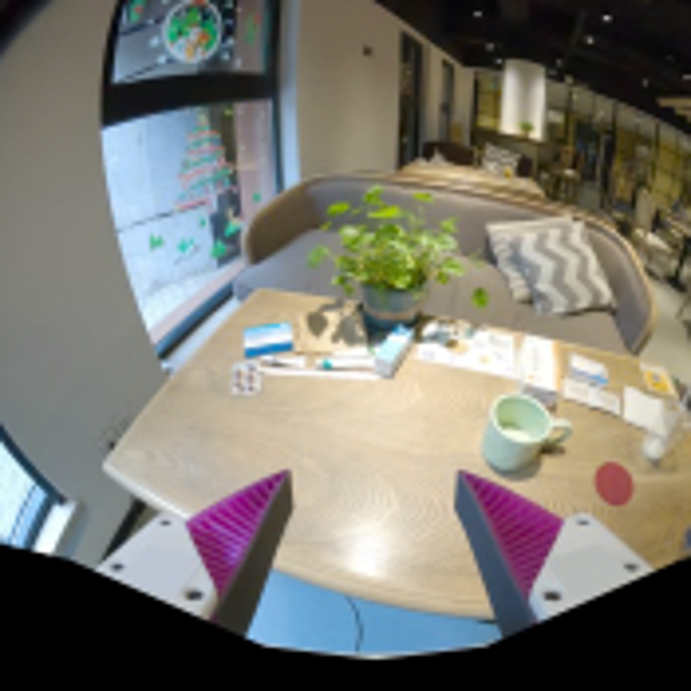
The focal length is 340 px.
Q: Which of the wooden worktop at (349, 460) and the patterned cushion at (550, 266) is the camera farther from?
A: the patterned cushion
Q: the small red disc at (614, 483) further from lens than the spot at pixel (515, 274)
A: nope
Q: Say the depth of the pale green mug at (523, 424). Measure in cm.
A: 51.9 cm
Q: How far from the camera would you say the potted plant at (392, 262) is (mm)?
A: 651 mm
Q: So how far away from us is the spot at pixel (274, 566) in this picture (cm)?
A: 38.0 cm
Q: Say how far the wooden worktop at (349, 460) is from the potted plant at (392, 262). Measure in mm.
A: 374 mm
